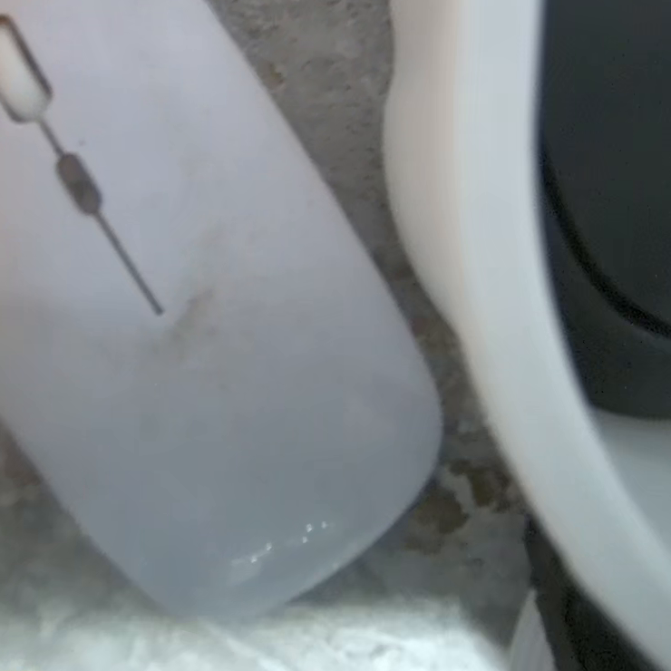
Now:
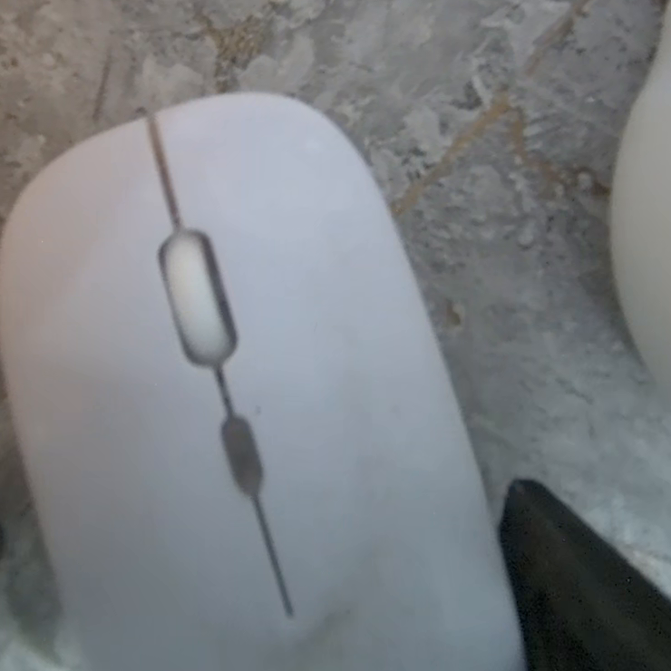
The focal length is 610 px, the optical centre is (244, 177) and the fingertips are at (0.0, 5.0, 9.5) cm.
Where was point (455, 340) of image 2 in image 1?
[281, 96]
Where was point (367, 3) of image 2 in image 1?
out of view
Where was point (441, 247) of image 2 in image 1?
[254, 15]
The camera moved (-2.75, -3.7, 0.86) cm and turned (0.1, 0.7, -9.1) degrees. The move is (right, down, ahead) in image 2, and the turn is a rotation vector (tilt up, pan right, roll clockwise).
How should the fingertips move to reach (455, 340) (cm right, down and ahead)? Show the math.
In image 1: (281, 96)
Lens distortion: small
Without the rotation = (281, 96) rotated by (-0.1, -0.7, 9.1) degrees = (286, 103)
Parallax in y = 103 − 340 = -237 px
Pixels from centre = 103 − 177 = -74 px
Depth = (focal length × move down − pixels from centre × move ahead) / parallax = (610 × (-3.7) − (-74) × 0.86) / (-237) = (-2257 − (-63.64)) / (-237) = -2193.36 / (-237) = 9.3 cm
Right of the camera ≈ 3.2 cm
Down from the camera ≈ 2.3 cm
From the fingertips = (right, down, depth) − fingertips = (3.2, 2.3, 9.3) − (0.0, 5.0, 9.5) = (3.2, -2.7, -0.2) cm
Between the fingers? no
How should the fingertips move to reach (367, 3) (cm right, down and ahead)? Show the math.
In image 1: out of view, so can't triangulate
Depth ≈ 9.9 cm
Right of the camera ≈ 2.0 cm
Down from the camera ≈ -2.6 cm
From the fingertips = (right, down, depth) − fingertips = (2.0, -2.6, 9.9) − (0.0, 5.0, 9.5) = (2.0, -7.6, 0.4) cm
Between the fingers? no
